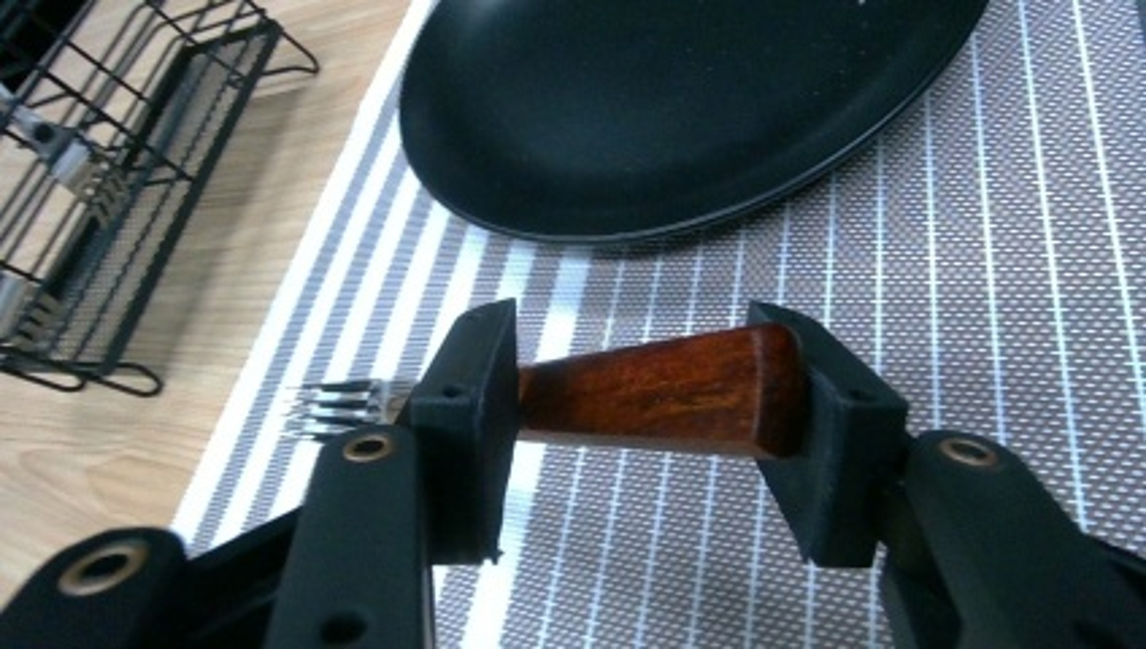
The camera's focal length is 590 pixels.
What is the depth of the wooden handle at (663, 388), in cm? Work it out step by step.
Physical size ≈ 1.6 cm
Edge pixels: (663, 342), (663, 447)
Size in the image = 447 - 342 = 105 px
Distance from the camera = focal length · physical size / size in the image = 590 · 1.6 / 105 = 9.0 cm
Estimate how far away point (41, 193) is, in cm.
42.6
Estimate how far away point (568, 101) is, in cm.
22.9
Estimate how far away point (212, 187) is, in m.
0.330
